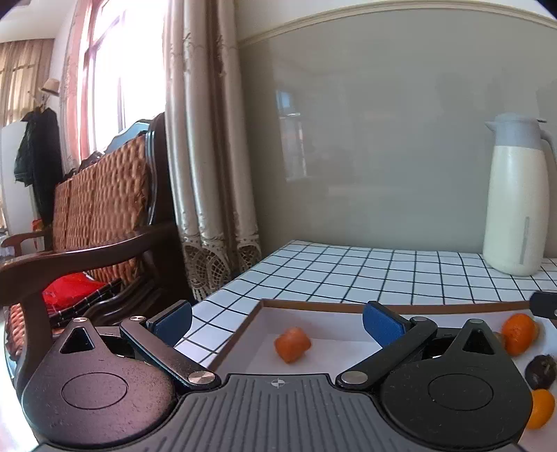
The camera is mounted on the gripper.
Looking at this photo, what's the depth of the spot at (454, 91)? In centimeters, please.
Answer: It's 37.5 centimeters away.
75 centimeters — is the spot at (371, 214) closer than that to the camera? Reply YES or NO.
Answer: YES.
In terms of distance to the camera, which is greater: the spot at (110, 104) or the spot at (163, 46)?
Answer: The spot at (110, 104).
